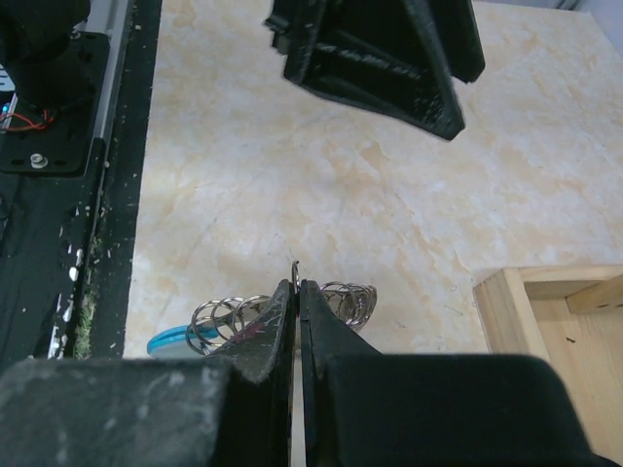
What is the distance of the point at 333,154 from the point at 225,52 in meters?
0.196

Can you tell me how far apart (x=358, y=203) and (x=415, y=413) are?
36.6 cm

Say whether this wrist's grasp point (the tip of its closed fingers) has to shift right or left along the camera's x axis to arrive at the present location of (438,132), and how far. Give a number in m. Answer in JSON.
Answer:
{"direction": "right", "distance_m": 0.064}

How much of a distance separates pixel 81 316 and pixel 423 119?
0.995ft

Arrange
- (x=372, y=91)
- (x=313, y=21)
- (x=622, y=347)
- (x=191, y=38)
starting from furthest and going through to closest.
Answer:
(x=191, y=38), (x=622, y=347), (x=372, y=91), (x=313, y=21)

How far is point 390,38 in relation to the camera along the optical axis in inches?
6.17

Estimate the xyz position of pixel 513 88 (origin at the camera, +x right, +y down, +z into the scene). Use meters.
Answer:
(0.280, -0.206, 0.523)

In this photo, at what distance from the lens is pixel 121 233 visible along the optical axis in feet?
1.162

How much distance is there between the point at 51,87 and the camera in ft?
1.146

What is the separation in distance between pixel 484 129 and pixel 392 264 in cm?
23.7

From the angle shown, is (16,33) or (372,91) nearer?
(372,91)

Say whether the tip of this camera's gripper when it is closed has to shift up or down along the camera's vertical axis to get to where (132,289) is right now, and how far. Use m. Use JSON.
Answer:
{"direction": "down", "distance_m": 0.024}

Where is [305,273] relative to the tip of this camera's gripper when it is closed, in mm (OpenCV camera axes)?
(-2, 14, 197)

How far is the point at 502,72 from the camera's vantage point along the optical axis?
21.11 inches

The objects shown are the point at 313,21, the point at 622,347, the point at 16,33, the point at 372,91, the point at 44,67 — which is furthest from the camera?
the point at 622,347

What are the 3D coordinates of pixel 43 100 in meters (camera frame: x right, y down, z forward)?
(-0.254, -0.129, 0.357)

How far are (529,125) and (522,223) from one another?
0.162 metres

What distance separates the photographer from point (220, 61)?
0.459 metres

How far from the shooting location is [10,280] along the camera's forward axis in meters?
0.300

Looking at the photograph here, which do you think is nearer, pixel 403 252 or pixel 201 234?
pixel 201 234

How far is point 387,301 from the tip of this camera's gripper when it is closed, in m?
0.213

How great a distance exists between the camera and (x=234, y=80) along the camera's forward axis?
44.7cm

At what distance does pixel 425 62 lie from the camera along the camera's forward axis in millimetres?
158

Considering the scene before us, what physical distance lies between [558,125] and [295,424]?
56.6cm

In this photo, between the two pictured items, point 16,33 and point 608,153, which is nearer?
point 16,33

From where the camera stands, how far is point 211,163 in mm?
387

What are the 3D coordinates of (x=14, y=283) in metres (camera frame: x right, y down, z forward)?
(-0.236, 0.037, 0.299)
